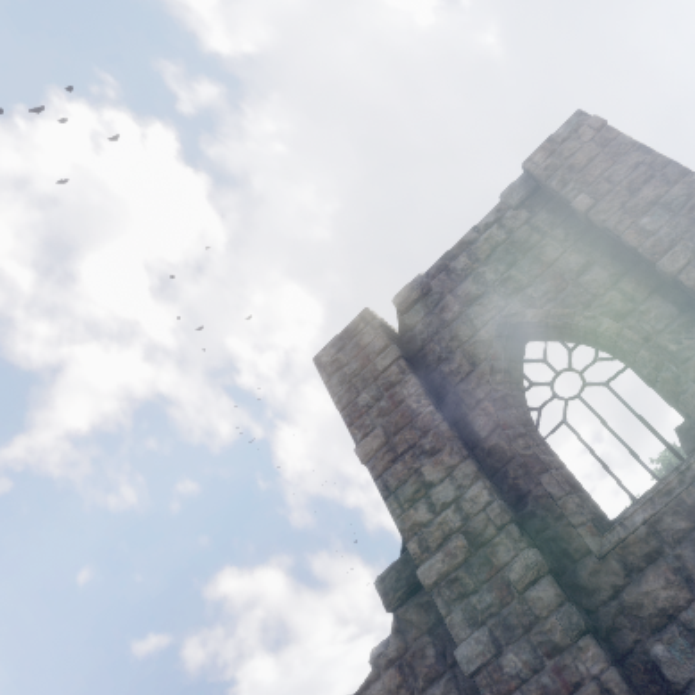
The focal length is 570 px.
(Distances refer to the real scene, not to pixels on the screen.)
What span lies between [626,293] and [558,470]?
247 centimetres

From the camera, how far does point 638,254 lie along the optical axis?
6958mm

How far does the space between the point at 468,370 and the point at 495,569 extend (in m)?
2.74

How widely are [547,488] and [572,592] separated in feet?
3.73

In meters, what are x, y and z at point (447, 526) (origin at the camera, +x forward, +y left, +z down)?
(7.00, -1.26, 2.15)

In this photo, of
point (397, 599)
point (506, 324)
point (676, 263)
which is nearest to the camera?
point (676, 263)

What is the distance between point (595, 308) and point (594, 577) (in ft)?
10.9

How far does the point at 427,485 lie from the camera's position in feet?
24.3

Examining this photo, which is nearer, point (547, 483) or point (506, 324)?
point (547, 483)

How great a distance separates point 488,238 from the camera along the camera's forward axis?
8.90 m

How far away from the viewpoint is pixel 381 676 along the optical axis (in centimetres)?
716

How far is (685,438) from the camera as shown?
580 inches

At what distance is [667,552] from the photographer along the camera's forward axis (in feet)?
18.6

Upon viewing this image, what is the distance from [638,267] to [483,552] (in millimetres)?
4160

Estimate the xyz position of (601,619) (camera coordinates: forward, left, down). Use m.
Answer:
(5.83, -2.67, 2.82)

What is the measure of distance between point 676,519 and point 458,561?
246 cm

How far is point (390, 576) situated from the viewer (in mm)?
7526

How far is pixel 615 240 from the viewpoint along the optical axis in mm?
7372

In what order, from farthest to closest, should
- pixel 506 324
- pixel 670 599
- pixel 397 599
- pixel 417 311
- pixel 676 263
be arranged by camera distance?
pixel 417 311
pixel 506 324
pixel 397 599
pixel 676 263
pixel 670 599

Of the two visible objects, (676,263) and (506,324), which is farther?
(506,324)

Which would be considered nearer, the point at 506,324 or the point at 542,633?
the point at 542,633

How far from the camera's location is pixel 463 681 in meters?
6.50

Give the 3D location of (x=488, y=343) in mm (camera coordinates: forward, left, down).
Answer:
(8080, -2081, -61)
